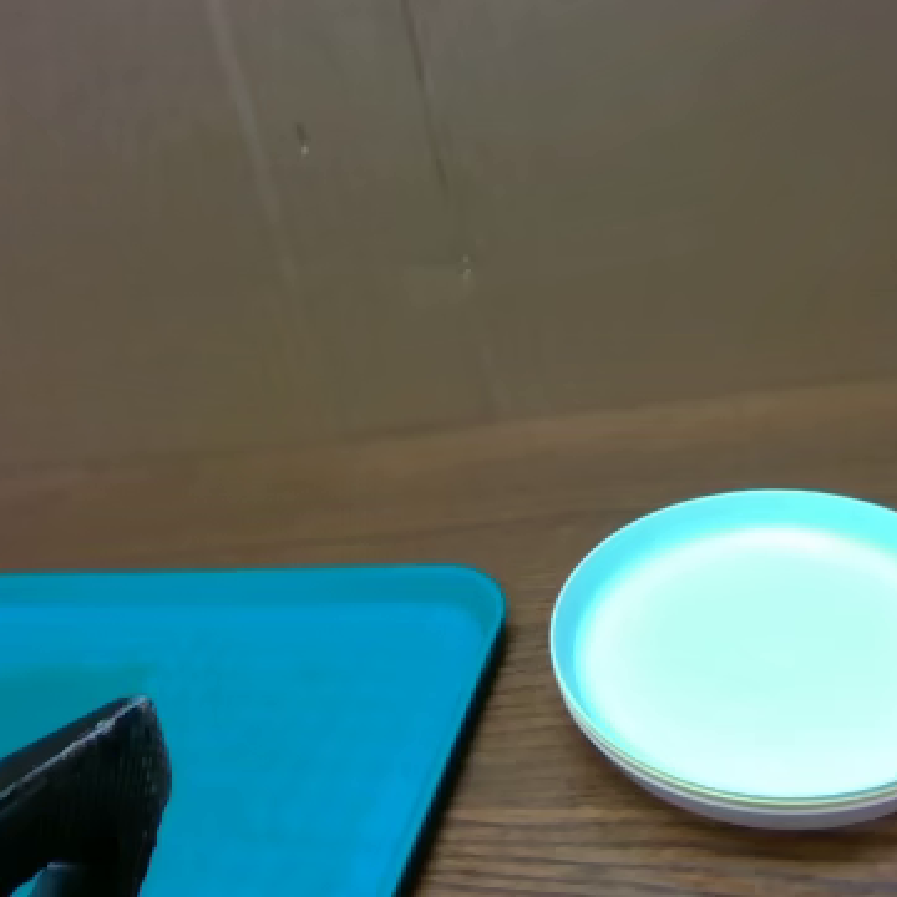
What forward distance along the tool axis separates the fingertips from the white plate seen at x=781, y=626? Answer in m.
about 0.223 metres
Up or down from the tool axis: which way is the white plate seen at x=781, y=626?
down
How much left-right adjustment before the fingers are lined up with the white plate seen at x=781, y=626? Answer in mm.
102 millimetres right
